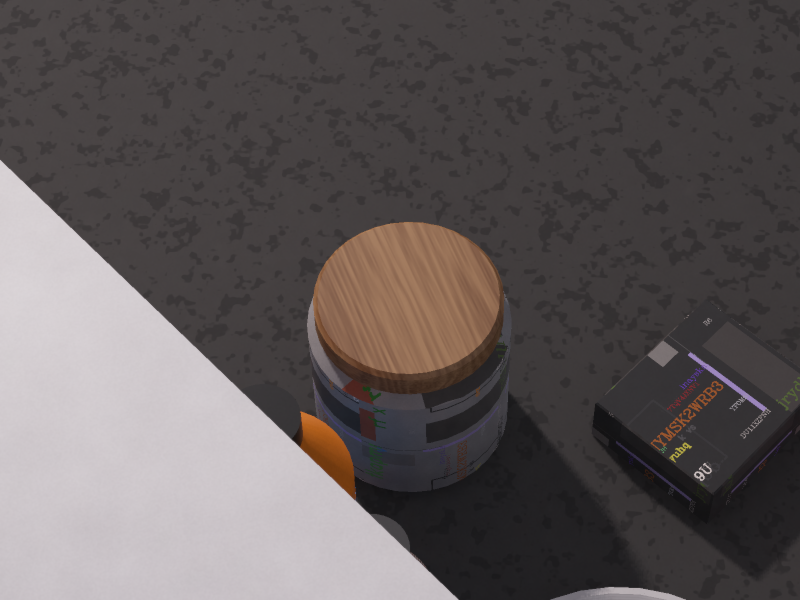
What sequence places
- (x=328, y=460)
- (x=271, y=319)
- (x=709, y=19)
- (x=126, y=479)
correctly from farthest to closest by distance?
(x=709, y=19), (x=271, y=319), (x=328, y=460), (x=126, y=479)

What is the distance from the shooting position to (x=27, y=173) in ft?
3.317

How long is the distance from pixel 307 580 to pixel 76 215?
0.506 metres

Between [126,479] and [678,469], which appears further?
[678,469]

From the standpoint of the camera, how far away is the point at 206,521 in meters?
0.533

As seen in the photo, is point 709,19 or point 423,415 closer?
point 423,415

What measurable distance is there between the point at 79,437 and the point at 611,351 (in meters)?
0.438

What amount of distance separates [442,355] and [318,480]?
0.292 meters

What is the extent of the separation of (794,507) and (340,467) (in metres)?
0.236

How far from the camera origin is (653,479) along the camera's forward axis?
90.0cm

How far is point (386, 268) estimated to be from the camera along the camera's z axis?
0.853 m

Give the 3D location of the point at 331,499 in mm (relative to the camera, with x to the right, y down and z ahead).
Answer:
(-19, 54, 536)

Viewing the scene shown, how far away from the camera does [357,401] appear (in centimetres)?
84.2

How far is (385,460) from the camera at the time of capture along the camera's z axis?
0.875 m

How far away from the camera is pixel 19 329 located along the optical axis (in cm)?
57.0

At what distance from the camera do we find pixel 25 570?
0.526 m

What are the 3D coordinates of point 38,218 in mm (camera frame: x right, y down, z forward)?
(-108, -24, 592)
